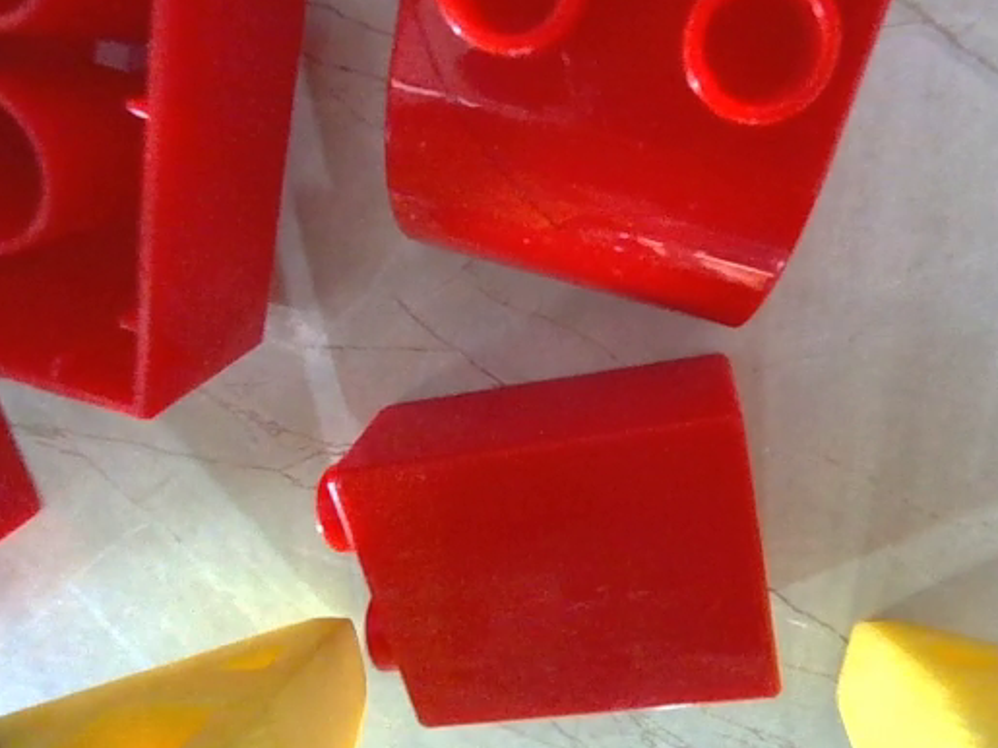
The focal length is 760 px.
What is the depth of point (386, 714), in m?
0.100
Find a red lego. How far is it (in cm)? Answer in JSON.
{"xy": [555, 535], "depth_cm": 7.0}
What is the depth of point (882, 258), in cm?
7.3
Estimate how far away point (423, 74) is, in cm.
5.2
